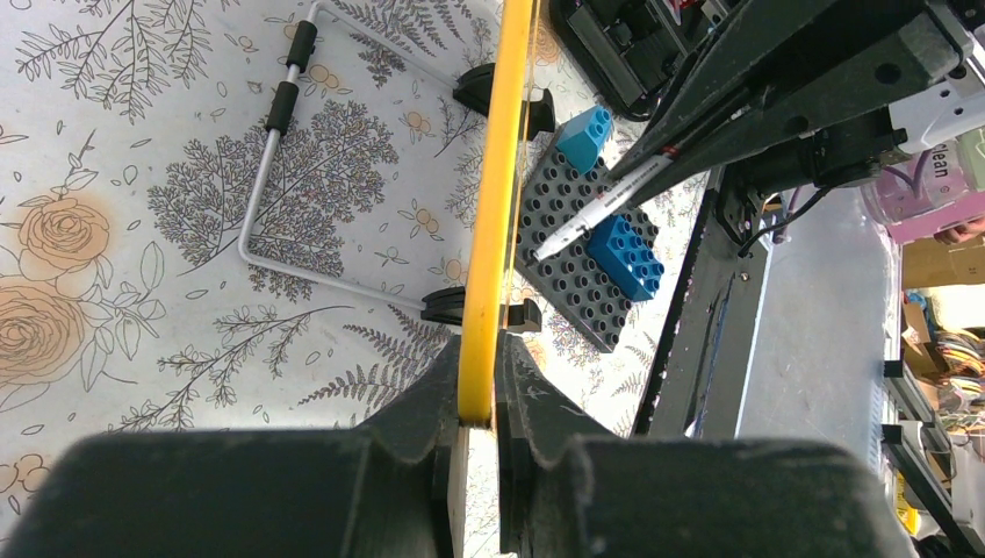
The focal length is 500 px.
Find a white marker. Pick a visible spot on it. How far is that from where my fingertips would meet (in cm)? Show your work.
Where the fingertips would meet: at (487, 347), depth: about 14.9 cm
White marker: at (610, 200), depth: about 23.2 cm
Ahead = object depth - fingertip depth = 23.2 - 14.9 = 8.3 cm
Right of the fingertips: about 5.6 cm
Down from the fingertips: about -5.8 cm
Straight-line distance = sqrt(ahead^2 + right^2 + down^2) = sqrt(8.3^2 + 5.6^2 + (-5.8)^2) = 11.6 cm
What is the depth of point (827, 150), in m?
0.475
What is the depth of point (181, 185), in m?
0.221
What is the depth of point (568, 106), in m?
0.399
